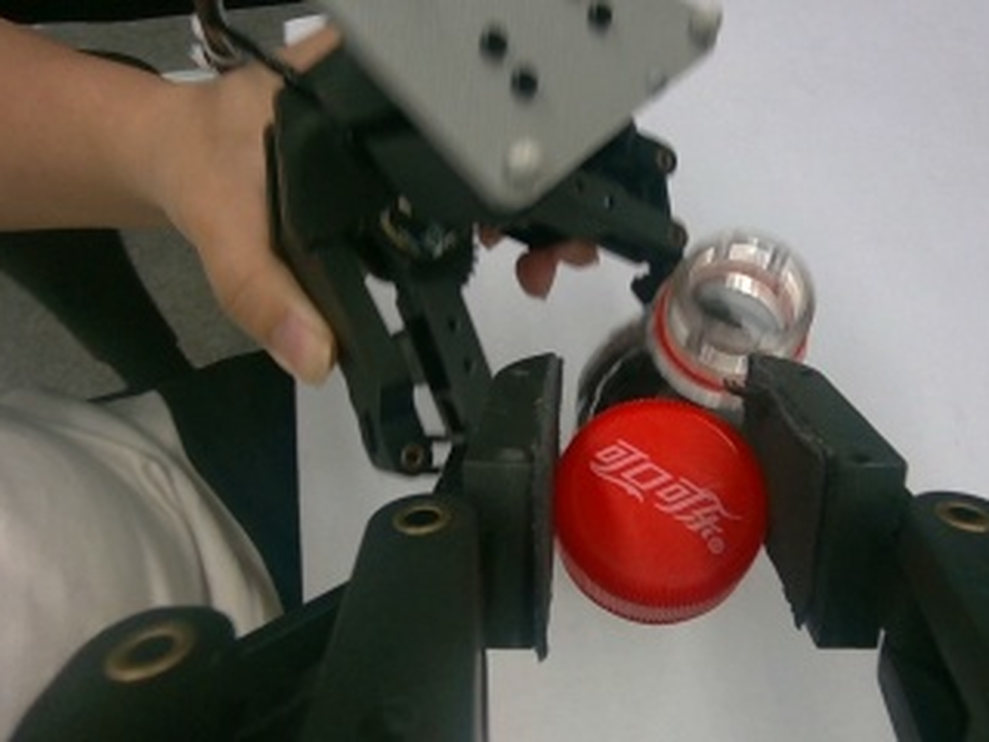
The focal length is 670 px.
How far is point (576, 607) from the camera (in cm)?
28.7
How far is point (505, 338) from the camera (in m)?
0.341
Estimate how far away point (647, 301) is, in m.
0.211
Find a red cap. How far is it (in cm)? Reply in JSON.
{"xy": [659, 505], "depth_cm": 8.8}
